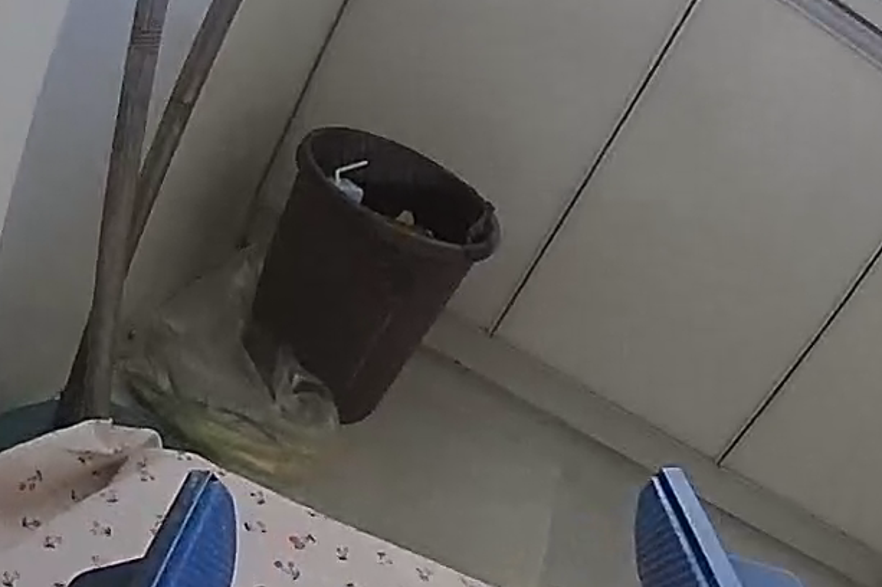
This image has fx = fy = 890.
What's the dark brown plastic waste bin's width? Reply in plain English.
For the dark brown plastic waste bin, the width is 0.215 m.
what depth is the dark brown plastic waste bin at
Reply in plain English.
Seen from the camera, the dark brown plastic waste bin lies at a depth of 0.967 m.
